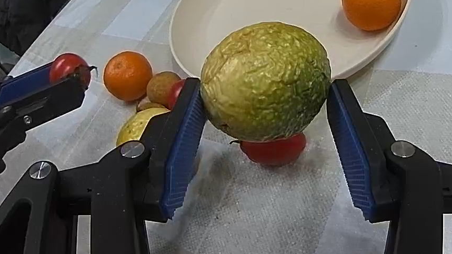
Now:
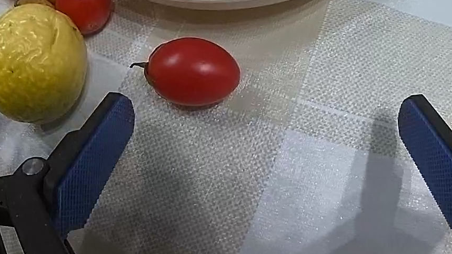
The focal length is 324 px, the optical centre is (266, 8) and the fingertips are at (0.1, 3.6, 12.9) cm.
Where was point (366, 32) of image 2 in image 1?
[400, 95]
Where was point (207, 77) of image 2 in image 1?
[282, 144]
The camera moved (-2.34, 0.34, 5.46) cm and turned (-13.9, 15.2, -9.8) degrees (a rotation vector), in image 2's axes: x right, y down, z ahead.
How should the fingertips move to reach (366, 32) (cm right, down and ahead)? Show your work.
Same point in image 1: (400, 95)
Lens distortion: too large to triangulate
Depth by eye ≈ 14.7 cm
Right of the camera ≈ 4.7 cm
Down from the camera ≈ 1.1 cm
Offset = (right, down, depth) − fingertips = (4.7, 1.1, 14.7) − (0.1, 3.6, 12.9) = (4.6, -2.5, 1.8) cm
Between the fingers? no
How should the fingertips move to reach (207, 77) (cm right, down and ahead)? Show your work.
Same point in image 1: (282, 144)
Lens distortion: small
Corrected for the turn = (282, 144) rotated by (13.9, -15.2, 9.8) degrees = (181, 55)
Shift in x = 181 − 207 = -26 px
Pixels from centre = 181 − 266 = -85 px
Depth = (focal length × move right − pixels from centre × move ahead) / shift = (324 × (-2.34) − (-85) × 5.46) / (-26) = (-758.16 − (-464.1)) / (-26) = -294.06 / (-26) = 11.3 cm
Right of the camera = (x − centre x) × depth / focal length = (207 − 266) × 11.3 / 324 = -2.1 cm
Down from the camera = (y − centre y) × depth / focal length = (77 − 8) × 11.3 / 324 = 2.4 cm
Offset = (right, down, depth) − fingertips = (-2.1, 2.4, 11.3) − (0.1, 3.6, 12.9) = (-2.2, -1.2, -1.6) cm
Between the fingers? maybe
